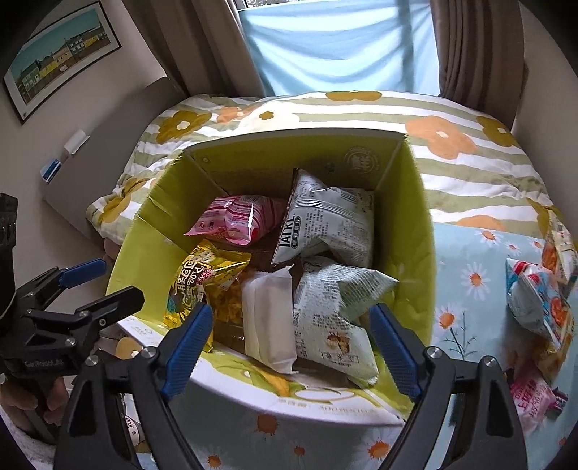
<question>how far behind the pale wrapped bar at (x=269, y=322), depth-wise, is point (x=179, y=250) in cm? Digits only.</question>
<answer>10.6</answer>
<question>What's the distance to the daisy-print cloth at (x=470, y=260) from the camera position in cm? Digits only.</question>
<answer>22.5</answer>
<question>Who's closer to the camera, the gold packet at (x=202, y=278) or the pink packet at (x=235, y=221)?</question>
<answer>gold packet</answer>
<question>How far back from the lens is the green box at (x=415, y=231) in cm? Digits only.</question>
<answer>15.7</answer>
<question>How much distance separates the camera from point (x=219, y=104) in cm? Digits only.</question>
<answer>102.7</answer>
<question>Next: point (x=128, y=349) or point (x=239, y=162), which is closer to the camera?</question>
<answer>point (x=239, y=162)</answer>
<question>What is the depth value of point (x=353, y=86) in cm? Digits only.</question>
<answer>104.6</answer>
